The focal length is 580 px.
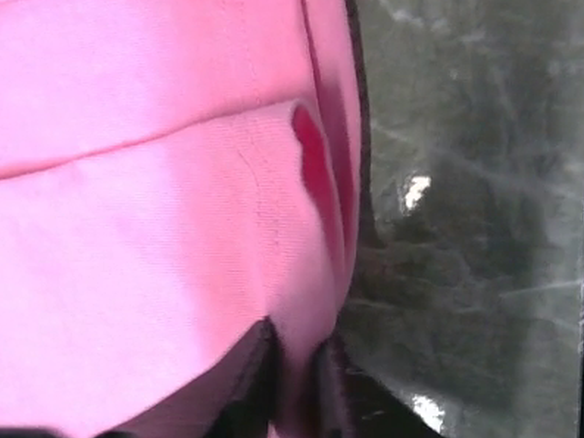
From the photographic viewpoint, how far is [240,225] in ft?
0.475

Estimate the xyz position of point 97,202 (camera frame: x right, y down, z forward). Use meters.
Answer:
(-0.054, -0.004, 0.164)

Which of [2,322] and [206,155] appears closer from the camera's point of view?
[206,155]

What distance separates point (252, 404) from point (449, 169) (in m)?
0.068

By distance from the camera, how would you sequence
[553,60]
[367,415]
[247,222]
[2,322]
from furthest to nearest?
[2,322], [247,222], [553,60], [367,415]

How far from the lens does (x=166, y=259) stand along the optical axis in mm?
157

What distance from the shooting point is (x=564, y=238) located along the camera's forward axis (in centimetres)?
12.2

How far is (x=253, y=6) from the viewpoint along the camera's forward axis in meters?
0.137

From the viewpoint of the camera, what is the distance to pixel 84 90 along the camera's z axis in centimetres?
16.2

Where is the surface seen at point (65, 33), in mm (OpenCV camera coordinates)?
(-61, -50, 162)

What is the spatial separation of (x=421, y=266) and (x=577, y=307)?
3.6 cm

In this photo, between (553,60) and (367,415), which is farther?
(553,60)

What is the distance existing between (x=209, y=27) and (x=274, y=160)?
37 mm

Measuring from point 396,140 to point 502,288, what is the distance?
1.65 inches

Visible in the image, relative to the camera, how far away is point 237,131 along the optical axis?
0.461 ft

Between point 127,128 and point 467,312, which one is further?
point 127,128

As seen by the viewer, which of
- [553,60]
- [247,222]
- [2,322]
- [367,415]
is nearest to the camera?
[367,415]

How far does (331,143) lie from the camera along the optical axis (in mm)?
135

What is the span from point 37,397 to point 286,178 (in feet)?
0.413

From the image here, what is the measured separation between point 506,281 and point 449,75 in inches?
1.88

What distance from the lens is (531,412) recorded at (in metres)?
0.131

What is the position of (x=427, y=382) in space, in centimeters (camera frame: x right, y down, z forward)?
(3.4, 4.1, 14.1)

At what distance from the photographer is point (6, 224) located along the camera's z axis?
18.4 centimetres
